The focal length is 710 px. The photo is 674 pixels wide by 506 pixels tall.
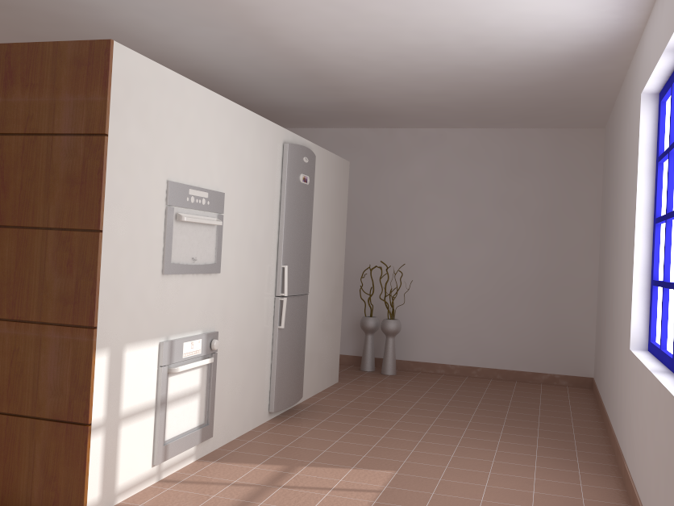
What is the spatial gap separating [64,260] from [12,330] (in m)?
0.39

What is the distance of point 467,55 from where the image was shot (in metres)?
4.65

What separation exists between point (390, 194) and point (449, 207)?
63 centimetres

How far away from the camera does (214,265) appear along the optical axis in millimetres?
3965

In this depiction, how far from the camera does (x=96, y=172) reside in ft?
9.78

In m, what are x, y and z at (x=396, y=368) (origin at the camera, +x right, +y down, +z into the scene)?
(0.61, 1.19, 7.39)

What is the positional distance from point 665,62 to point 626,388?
1.81 metres

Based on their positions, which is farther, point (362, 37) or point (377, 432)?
point (377, 432)

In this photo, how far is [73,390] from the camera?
2994mm

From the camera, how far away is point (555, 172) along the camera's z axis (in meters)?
6.97

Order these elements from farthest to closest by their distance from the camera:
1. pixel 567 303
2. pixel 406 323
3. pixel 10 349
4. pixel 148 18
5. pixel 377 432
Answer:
pixel 406 323
pixel 567 303
pixel 377 432
pixel 148 18
pixel 10 349

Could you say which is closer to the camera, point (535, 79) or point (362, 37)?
point (362, 37)

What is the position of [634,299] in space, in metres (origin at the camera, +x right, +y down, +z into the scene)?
(1.66, 0.26, 3.97)

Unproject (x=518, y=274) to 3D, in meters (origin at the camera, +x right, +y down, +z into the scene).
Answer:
(1.80, 0.21, 7.06)

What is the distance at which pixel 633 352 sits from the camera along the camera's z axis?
3842mm

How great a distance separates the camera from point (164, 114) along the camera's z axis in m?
3.40

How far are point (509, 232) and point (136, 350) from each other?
4672 millimetres

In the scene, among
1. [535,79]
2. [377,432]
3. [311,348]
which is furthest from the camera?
[311,348]

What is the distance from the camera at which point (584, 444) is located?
4.67m

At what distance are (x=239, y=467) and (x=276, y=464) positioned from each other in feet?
0.67

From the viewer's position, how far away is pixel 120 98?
3.06 meters

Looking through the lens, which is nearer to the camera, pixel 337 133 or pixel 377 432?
pixel 377 432

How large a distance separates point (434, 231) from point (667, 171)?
3.49 metres
